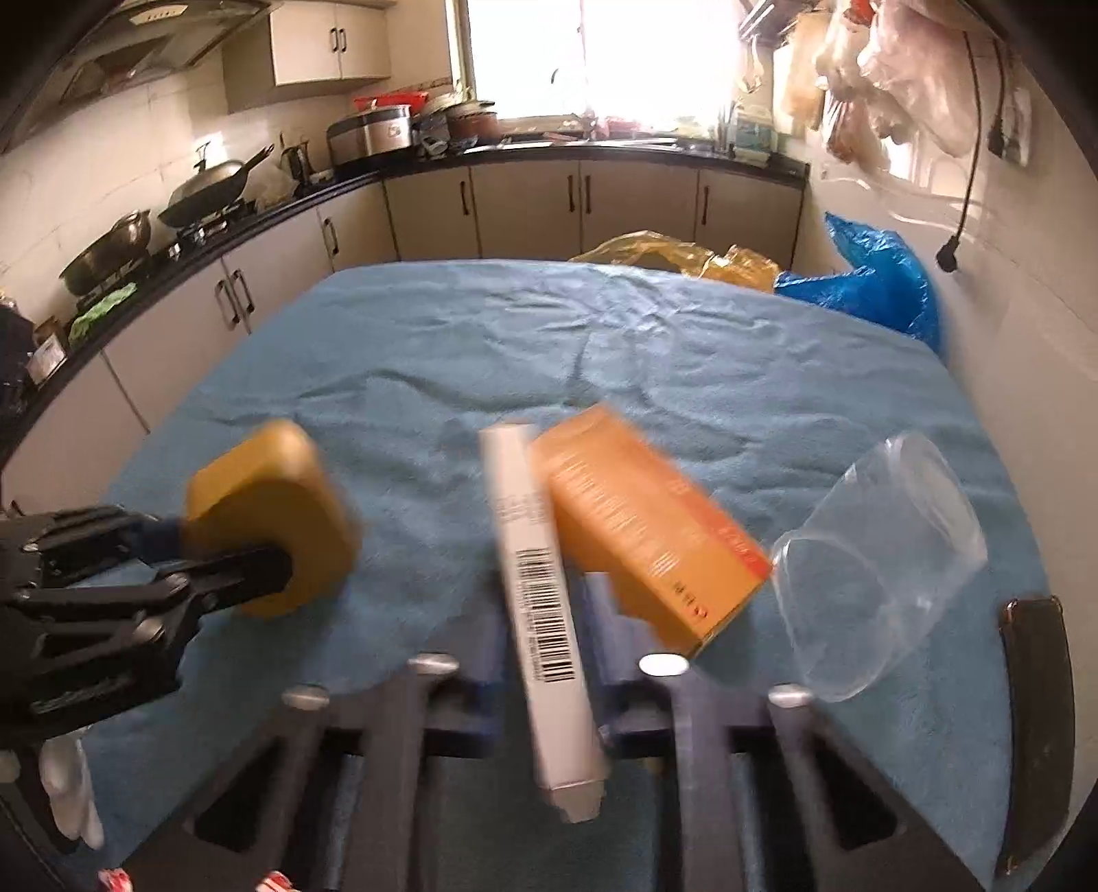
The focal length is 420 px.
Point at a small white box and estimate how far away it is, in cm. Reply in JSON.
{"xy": [569, 757], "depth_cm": 7.1}
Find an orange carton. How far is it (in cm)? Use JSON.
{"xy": [684, 568], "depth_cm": 12.7}
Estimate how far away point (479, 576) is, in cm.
15.8
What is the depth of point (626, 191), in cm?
106.0
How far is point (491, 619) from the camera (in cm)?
9.3
